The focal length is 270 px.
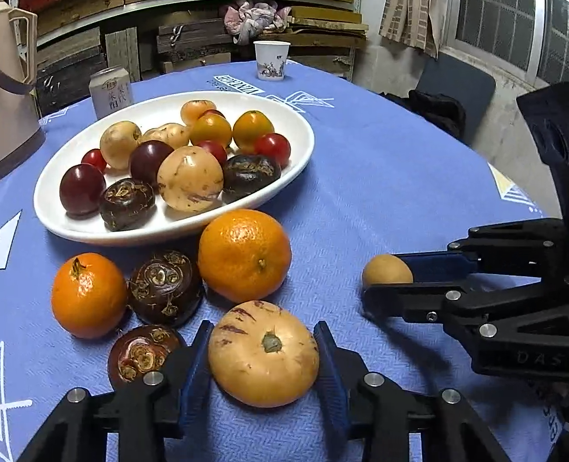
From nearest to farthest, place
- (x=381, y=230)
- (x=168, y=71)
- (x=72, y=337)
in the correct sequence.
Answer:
(x=72, y=337)
(x=381, y=230)
(x=168, y=71)

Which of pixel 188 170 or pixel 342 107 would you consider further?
pixel 342 107

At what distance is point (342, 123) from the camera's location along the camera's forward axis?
33.4 cm

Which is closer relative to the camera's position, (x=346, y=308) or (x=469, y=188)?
(x=346, y=308)

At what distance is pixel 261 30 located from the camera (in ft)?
3.598

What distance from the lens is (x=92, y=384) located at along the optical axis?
95 millimetres

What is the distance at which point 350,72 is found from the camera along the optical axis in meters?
1.591

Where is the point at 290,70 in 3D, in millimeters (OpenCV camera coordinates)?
(21, -379, 552)

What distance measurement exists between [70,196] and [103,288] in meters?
0.098

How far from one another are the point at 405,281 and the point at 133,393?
0.133 m

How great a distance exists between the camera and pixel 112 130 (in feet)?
0.618

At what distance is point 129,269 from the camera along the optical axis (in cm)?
14.9

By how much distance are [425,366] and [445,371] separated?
0.015 metres

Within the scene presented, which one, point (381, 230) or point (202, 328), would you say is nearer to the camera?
point (202, 328)

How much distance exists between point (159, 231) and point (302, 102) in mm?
335

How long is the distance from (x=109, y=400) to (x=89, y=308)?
0.058 metres

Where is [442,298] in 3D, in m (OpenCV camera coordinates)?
(0.071, 0.028, 0.102)

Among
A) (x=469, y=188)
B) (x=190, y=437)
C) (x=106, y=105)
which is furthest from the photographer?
(x=106, y=105)

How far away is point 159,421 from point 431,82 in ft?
5.114

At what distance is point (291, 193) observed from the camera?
213 millimetres

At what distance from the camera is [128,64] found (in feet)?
3.227

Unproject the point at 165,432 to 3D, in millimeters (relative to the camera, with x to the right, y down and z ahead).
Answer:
(-33, 56, 54)

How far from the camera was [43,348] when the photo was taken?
10.1 centimetres
